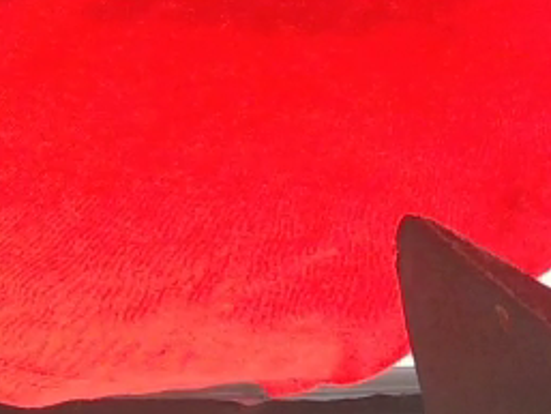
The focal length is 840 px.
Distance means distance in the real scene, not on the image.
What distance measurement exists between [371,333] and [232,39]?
0.378 feet

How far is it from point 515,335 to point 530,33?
0.210 feet

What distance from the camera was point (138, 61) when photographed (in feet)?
0.450

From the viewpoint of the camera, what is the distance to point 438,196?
177 millimetres

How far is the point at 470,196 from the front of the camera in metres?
0.177

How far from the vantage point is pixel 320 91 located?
0.151 m

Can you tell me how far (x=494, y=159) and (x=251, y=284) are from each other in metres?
0.064

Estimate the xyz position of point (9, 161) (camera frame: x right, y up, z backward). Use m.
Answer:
(-0.050, 0.008, -0.152)

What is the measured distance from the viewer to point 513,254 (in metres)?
0.194

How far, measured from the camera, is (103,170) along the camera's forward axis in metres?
0.159

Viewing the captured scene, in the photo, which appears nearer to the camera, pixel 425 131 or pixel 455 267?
pixel 455 267

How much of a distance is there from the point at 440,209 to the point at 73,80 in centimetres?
8.3

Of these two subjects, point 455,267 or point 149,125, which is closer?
point 455,267

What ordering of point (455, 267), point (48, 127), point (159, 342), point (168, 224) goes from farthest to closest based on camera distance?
point (159, 342), point (168, 224), point (48, 127), point (455, 267)

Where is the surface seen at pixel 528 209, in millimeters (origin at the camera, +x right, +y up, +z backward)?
(52, 0, -181)

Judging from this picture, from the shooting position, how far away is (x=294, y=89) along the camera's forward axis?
149 mm

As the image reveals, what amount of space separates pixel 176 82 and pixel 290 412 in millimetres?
173

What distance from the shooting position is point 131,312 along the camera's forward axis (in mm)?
202

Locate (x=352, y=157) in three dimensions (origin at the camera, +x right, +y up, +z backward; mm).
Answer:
(15, 10, -168)

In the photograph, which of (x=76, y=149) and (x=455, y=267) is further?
(x=76, y=149)

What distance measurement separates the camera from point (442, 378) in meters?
0.131

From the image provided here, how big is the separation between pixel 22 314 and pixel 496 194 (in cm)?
10.9

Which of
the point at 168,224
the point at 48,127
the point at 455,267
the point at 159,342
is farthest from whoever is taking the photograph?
the point at 159,342
